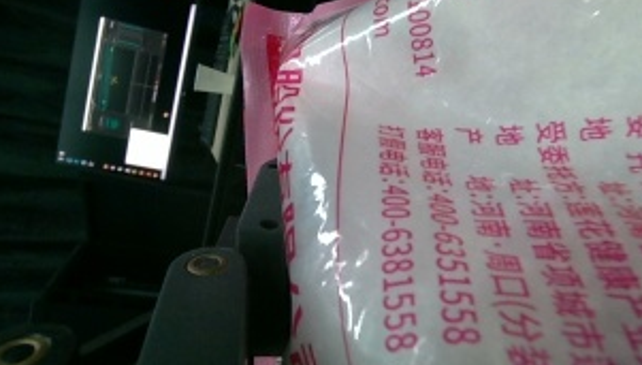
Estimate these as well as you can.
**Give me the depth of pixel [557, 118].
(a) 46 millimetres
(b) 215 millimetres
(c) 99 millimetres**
c

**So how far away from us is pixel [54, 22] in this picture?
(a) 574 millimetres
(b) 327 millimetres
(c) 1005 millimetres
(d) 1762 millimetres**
d

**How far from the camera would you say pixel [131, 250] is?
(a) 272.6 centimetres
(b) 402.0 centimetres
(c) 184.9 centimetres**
c

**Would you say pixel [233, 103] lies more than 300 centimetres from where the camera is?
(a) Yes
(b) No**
b

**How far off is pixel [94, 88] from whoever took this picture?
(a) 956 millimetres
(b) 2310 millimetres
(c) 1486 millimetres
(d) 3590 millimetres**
c

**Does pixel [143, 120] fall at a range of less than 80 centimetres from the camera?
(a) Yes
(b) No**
b

